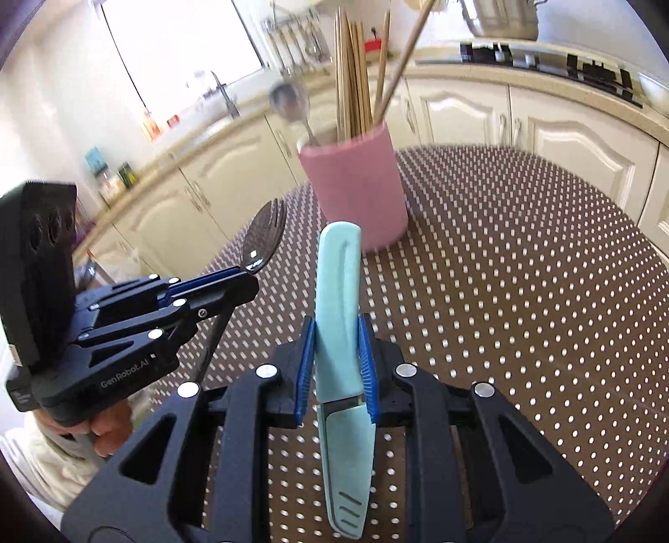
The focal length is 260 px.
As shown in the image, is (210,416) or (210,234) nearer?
(210,416)

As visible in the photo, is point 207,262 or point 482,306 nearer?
point 482,306

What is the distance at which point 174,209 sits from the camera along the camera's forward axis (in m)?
0.940

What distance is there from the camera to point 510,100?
42.9 centimetres

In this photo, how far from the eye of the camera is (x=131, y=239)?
0.894 m

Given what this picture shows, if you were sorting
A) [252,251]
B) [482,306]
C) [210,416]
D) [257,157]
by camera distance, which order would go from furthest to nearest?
[257,157], [252,251], [482,306], [210,416]

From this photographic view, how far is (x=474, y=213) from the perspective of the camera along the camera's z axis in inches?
9.12

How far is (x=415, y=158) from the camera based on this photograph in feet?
1.152

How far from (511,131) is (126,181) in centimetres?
178.4

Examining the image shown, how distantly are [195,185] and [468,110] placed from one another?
40.91 inches

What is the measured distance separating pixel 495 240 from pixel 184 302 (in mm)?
246

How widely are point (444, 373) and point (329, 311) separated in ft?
0.308

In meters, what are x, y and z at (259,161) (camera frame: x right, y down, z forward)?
(-0.326, -0.418, 1.017)

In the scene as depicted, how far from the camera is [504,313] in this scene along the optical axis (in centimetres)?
15.7

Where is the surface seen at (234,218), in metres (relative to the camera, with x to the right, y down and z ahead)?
(-0.457, -0.182, 1.097)

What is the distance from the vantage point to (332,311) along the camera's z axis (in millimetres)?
120

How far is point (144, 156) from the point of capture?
115.0 cm
